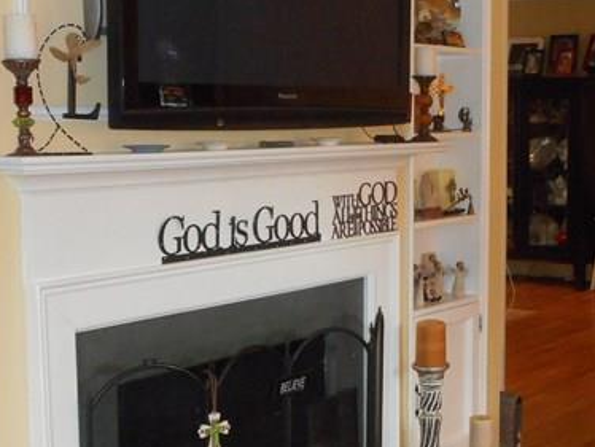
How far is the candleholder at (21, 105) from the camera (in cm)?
259.0
